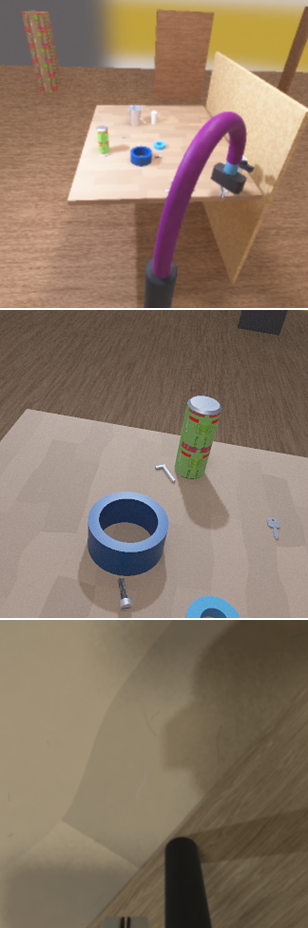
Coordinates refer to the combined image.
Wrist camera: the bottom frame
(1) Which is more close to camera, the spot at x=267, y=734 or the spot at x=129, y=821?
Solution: the spot at x=129, y=821
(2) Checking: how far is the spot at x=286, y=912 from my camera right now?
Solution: 955 mm
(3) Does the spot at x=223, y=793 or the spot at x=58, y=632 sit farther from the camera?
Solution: the spot at x=223, y=793
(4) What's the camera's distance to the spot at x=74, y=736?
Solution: 105 mm
